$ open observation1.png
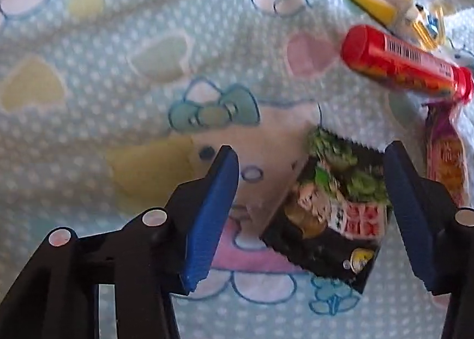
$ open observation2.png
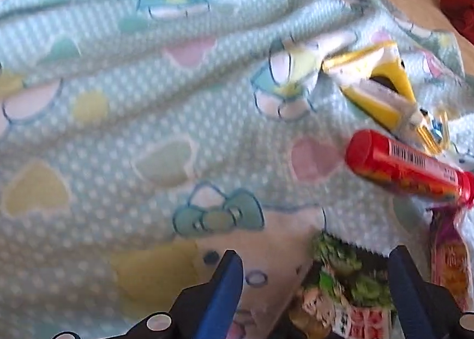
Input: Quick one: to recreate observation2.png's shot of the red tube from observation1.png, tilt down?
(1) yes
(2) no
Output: (2)
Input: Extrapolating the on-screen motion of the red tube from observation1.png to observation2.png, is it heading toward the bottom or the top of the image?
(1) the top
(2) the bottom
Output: (2)
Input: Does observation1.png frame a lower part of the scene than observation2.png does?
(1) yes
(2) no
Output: (1)
